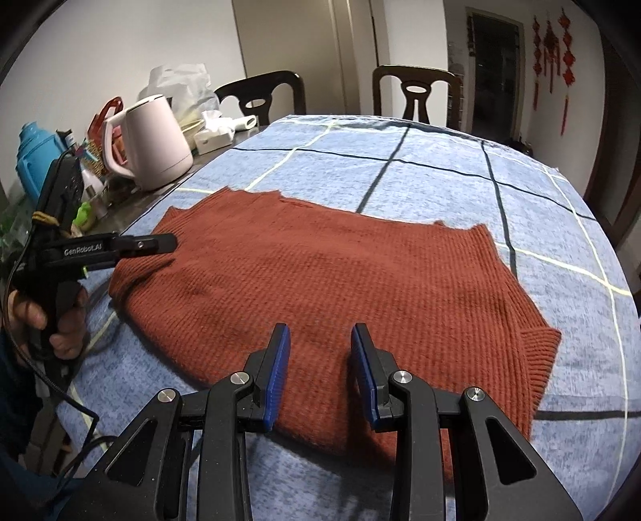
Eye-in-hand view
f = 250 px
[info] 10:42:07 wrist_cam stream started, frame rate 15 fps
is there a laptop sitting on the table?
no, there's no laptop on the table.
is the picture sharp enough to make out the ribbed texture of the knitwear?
yes, the ribbing shows up clearly.
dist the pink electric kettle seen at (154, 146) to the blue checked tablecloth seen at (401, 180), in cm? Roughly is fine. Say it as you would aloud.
forty-eight centimetres
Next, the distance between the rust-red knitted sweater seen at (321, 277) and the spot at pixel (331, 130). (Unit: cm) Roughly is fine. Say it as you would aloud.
forty-two centimetres
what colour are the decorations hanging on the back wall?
the hanging decorations are red.
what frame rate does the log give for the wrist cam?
15 fps
